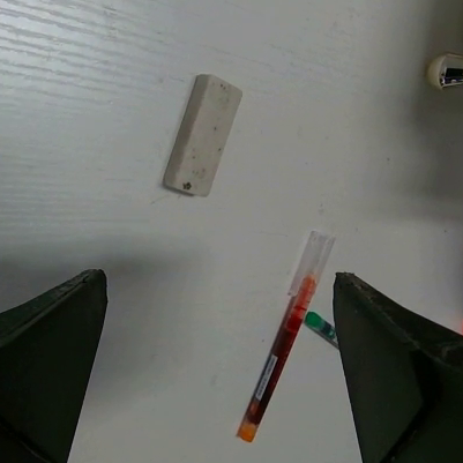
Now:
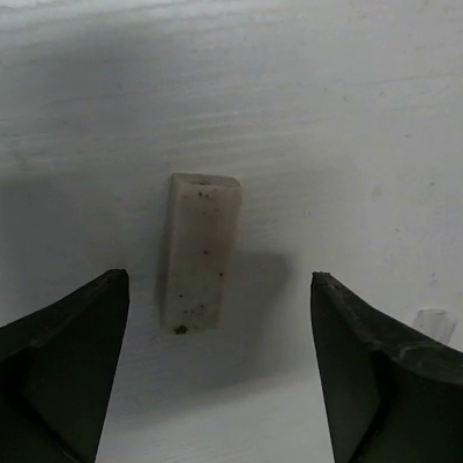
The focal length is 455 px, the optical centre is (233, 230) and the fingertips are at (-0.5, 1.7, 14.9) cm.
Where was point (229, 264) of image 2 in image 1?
[225, 142]
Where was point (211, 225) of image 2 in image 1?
[223, 109]
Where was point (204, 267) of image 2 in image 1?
[212, 139]
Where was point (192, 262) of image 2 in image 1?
[205, 132]
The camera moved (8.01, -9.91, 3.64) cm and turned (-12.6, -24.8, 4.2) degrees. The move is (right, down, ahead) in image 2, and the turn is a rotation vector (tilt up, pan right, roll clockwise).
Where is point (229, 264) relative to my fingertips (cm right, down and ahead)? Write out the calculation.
In image 1: (225, 142)
Lens distortion: small
Corrected for the turn = (225, 142) rotated by (12.6, 24.8, -4.2) degrees = (430, 9)
Parallax in y = 9 - 264 = -255 px
Pixels from centre = 9 - 230 = -221 px
Depth = (focal length × move down - pixels from centre × move ahead) / parallax = (455 × (-9.91) - (-221) × 3.64) / (-255) = (-4509.05 - (-804.44)) / (-255) = -3704.61 / (-255) = 14.5 cm
Right of the camera = (x - centre x) × depth / focal length = (229 - 233) × 14.5 / 455 = -0.1 cm
Down from the camera = (y - centre y) × depth / focal length = (264 - 230) × 14.5 / 455 = 1.1 cm
From the fingertips = (right, down, depth) - fingertips = (-0.1, 1.1, 14.5) - (-0.5, 1.7, 14.9) = (0.4, -0.6, -0.4) cm
Is that point where the fingertips would close? yes
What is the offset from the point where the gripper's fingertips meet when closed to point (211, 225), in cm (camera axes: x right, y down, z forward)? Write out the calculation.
In image 1: (223, 109)
Lens distortion: small
Corrected for the turn = (223, 109) rotated by (12.6, 24.8, -4.2) degrees = (426, -32)
Parallax in y = -32 - 225 = -257 px
Pixels from centre = -32 - 230 = -262 px
Depth = (focal length × move down - pixels from centre × move ahead) / parallax = (455 × (-9.91) - (-262) × 3.64) / (-257) = (-4509.05 - (-953.68)) / (-257) = -3555.37 / (-257) = 13.8 cm
Right of the camera = (x - centre x) × depth / focal length = (211 - 233) × 13.8 / 455 = -0.7 cm
Down from the camera = (y - centre y) × depth / focal length = (225 - 230) × 13.8 / 455 = -0.2 cm
From the fingertips = (right, down, depth) - fingertips = (-0.7, -0.2, 13.8) - (-0.5, 1.7, 14.9) = (-0.2, -1.9, -1.1) cm
Is that point where the fingertips would close? no
